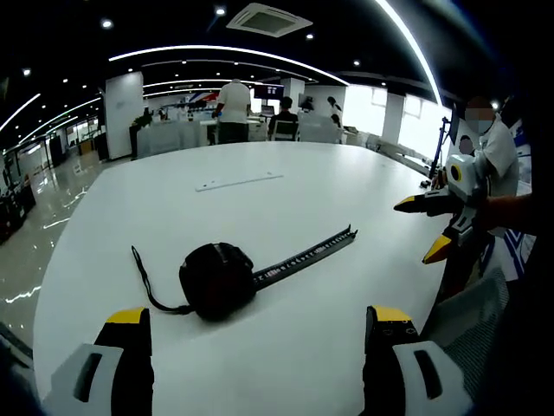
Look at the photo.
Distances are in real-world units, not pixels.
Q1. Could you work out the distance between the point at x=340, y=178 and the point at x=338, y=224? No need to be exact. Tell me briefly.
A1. 35 centimetres or so.

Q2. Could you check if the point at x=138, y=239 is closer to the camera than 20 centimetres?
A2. no

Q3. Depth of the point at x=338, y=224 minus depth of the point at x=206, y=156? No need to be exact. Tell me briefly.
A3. Close to -39 centimetres.

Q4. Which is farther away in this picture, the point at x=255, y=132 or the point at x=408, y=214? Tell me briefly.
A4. The point at x=255, y=132, it's more distant.

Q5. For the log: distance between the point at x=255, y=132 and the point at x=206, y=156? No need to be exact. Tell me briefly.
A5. Close to 363 centimetres.

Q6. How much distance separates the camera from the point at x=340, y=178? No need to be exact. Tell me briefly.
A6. I'd estimate 67 centimetres.

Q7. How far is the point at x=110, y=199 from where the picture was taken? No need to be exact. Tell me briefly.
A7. About 41 centimetres from the camera.

